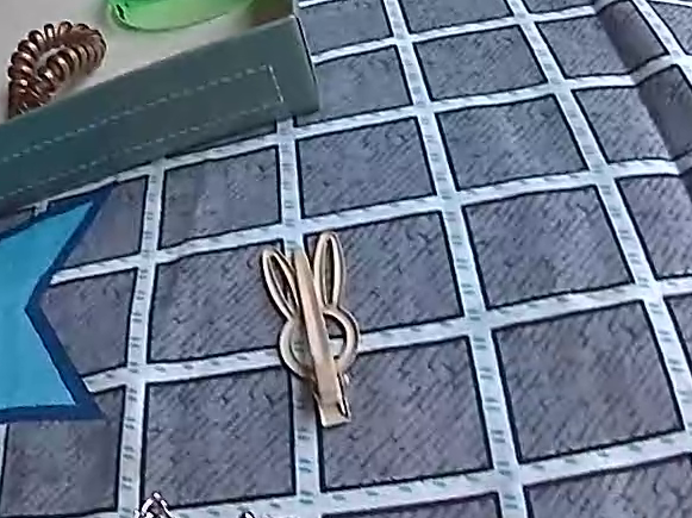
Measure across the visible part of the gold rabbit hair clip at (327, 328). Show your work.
Actual span ≈ 2.0 cm
Opposite edges: (278, 340), (356, 322)
Span in the image = √((356 - 278)² + (340 - 322)²) = 80 px
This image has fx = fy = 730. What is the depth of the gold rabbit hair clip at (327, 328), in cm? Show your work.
Depth = focal length · actual span / span in the image = 730 · 2.0 / 80 = 18.2 cm
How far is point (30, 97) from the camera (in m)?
0.260
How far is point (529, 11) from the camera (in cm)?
22.7
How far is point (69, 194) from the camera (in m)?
0.236
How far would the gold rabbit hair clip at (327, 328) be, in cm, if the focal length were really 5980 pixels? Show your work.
Depth = focal length · actual span / span in the image = 5980 · 2.0 / 80 = 149.5 cm
